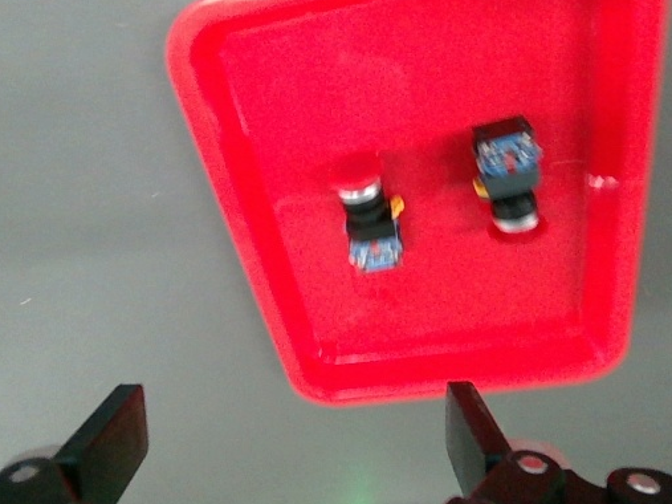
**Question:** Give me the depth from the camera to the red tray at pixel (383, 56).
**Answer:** roughly 309 mm

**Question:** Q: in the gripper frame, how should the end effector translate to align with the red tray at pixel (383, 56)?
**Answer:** 42 mm right / 149 mm up

